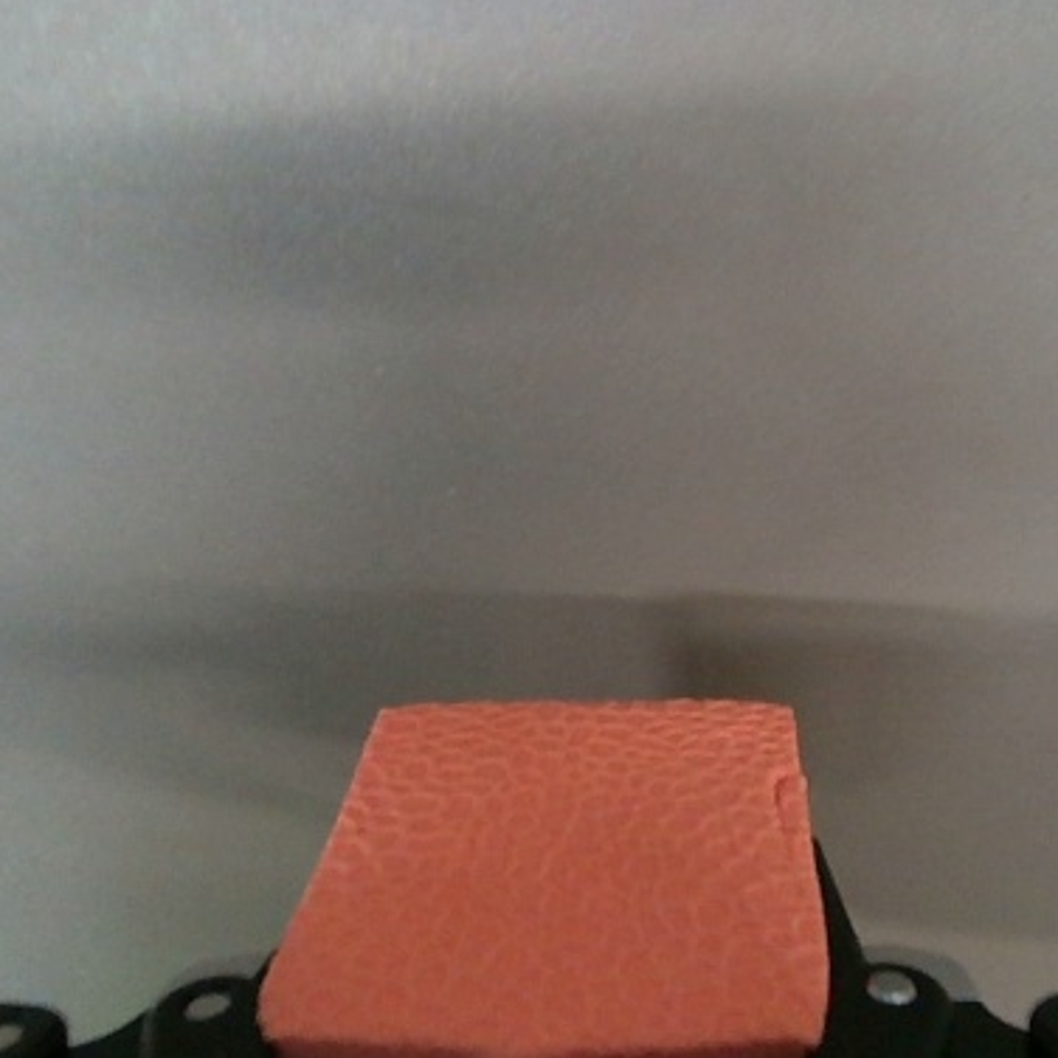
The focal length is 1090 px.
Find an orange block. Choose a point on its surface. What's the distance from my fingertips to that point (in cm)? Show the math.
Where the fingertips would meet: pixel (588, 884), depth ~ 16.4 cm
Orange block: pixel (555, 949), depth ~ 11.3 cm
Ahead = object depth - fingertip depth = 11.3 - 16.4 = -5.1 cm
Right of the fingertips ~ 0.0 cm
Down from the fingertips ~ -1.2 cm
Distance = sqrt(ahead**2 + right**2 + down**2) = sqrt((-5.1)**2 + 0.0**2 + (-1.2)**2) = 5.2 cm
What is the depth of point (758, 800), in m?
0.132
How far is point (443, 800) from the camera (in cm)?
13.2
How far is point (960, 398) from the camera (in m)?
0.175
